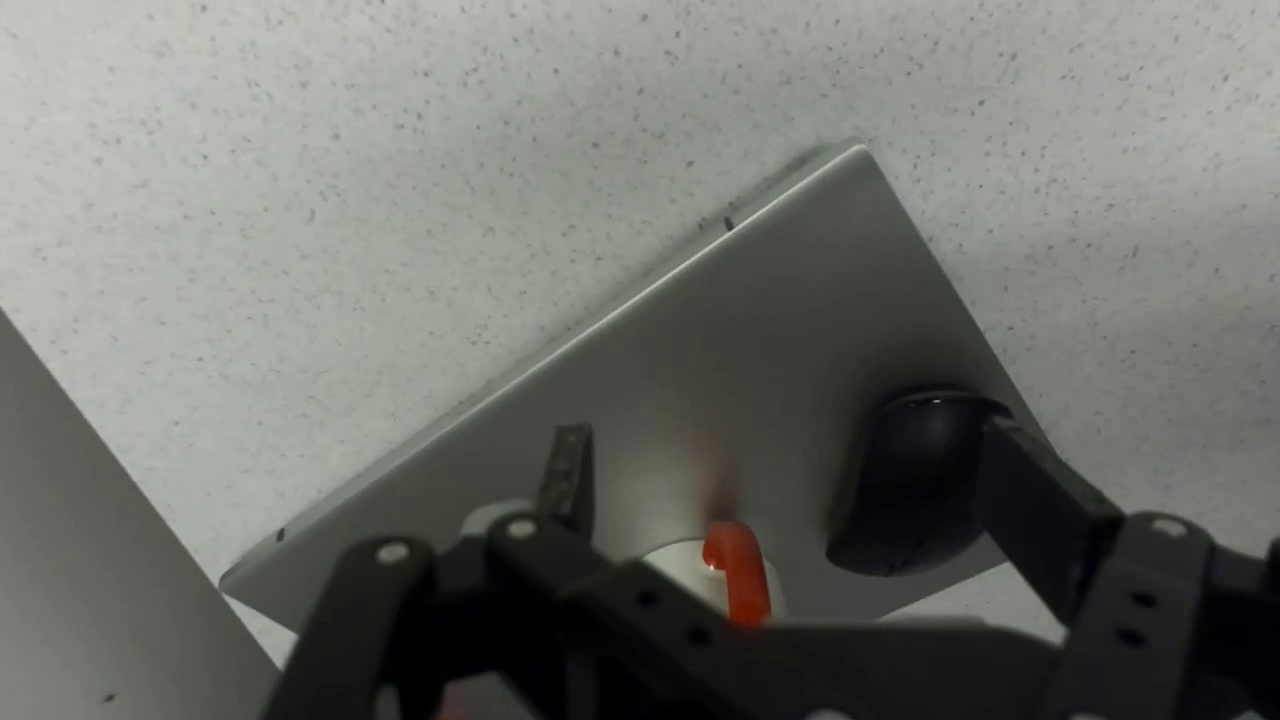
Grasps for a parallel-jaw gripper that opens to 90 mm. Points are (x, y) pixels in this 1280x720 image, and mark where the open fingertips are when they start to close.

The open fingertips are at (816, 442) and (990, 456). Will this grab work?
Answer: Yes

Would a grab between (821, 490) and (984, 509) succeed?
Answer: Yes

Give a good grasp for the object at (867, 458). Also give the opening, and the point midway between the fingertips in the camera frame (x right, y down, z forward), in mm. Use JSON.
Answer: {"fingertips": [[820, 475], [982, 481]], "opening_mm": 71, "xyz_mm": [111, 50, 317]}

